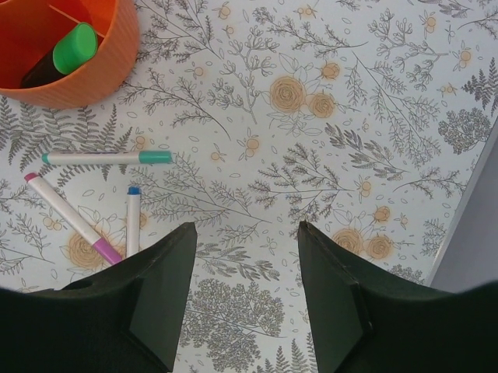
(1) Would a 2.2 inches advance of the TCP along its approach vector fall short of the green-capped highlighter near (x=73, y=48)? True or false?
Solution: True
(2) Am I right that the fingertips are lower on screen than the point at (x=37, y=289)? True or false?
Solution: False.
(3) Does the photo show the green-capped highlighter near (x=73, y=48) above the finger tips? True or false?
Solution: True.
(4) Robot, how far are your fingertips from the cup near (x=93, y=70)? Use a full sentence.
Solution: From the fingertips, the distance to the cup near (x=93, y=70) comes to 6.9 inches.
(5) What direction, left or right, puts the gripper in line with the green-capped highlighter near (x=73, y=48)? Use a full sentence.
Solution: For alignment with the green-capped highlighter near (x=73, y=48), the direction of travel is left.
